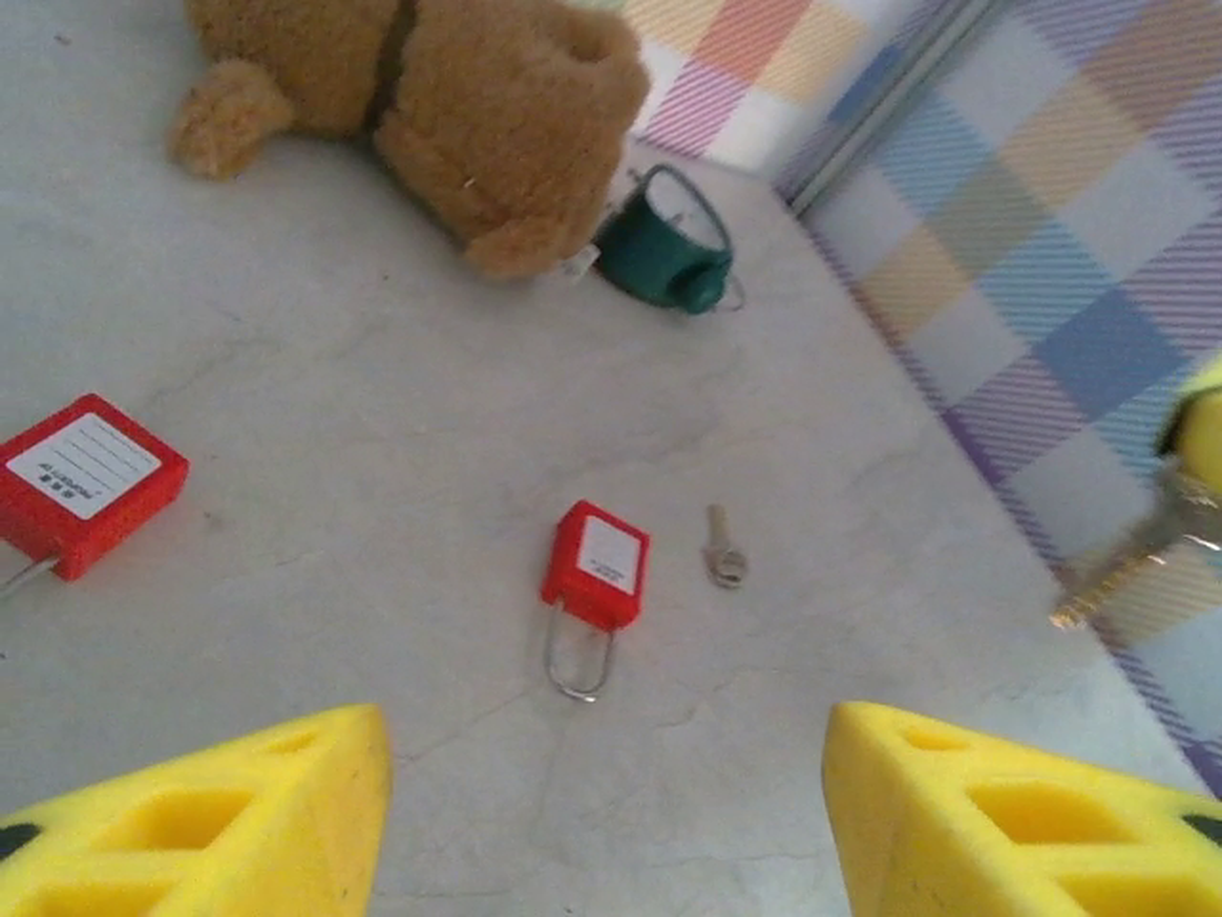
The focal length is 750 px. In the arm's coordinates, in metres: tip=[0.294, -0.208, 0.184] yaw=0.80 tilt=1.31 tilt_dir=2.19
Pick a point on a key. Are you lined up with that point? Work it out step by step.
Key: pixel (722, 549)
Going straight down, the gripper lands: below the image
Gap right in the image ≈ 0.171 m
Gap up in the image ≈ 0.208 m
Image right, in the arm's axes = (cos(yaw), sin(yaw)) = (cos(0.80), sin(0.80)) = (0.697, 0.717)
Image up, in the arm's axes = (-sin(yaw), cos(yaw)) = (-0.717, 0.697)
Move = gap right * image right + gap up * image up = 0.171 * (0.697, 0.717) + 0.208 * (-0.717, 0.697) = (-0.030, 0.268) m
Goal = tip + move = (0.294, -0.208) + (-0.030, 0.268) = (0.264, 0.060) m
Length of the move = sqrt((-0.030)^2 + 0.268^2) = 0.270 m
Lined up (within 0.02 m)? 0.270 >= 0.02, so no
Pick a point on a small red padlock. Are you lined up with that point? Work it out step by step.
Small red padlock: pixel (598, 566)
Going straight down, the gripper lands: below the image
Gap right in the image ≈ 0.085 m
Gap up in the image ≈ 0.152 m
Image right, in the arm's axes = (cos(yaw), sin(yaw)) = (cos(0.80), sin(0.80)) = (0.697, 0.717)
Image up, in the arm's axes = (-sin(yaw), cos(yaw)) = (-0.717, 0.697)
Move = gap right * image right + gap up * image up = 0.085 * (0.697, 0.717) + 0.152 * (-0.717, 0.697) = (-0.050, 0.167) m
Goal = tip + move = (0.294, -0.208) + (-0.050, 0.167) = (0.244, -0.041) m
Length of the move = sqrt((-0.050)^2 + 0.167^2) = 0.174 m
Lined up (within 0.02 m)? 0.174 >= 0.02, so no
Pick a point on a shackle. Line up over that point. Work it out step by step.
Shackle: pixel (579, 661)
Going straight down, the gripper lands: below the image
Gap right in the image ≈ 0.090 m
Gap up in the image ≈ 0.120 m
Image right, in the arm's axes = (cos(yaw), sin(yaw)) = (cos(0.80), sin(0.80)) = (0.697, 0.717)
Image up, in the arm's axes = (-sin(yaw), cos(yaw)) = (-0.717, 0.697)
Move = gap right * image right + gap up * image up = 0.090 * (0.697, 0.717) + 0.120 * (-0.717, 0.697) = (-0.023, 0.148) m
Goal = tip + move = (0.294, -0.208) + (-0.023, 0.148) = (0.271, -0.060) m
Length of the move = sqrt((-0.023)^2 + 0.148^2) = 0.150 m
Lined up to begin with (within 0.02 m)? 0.150 >= 0.02, so no
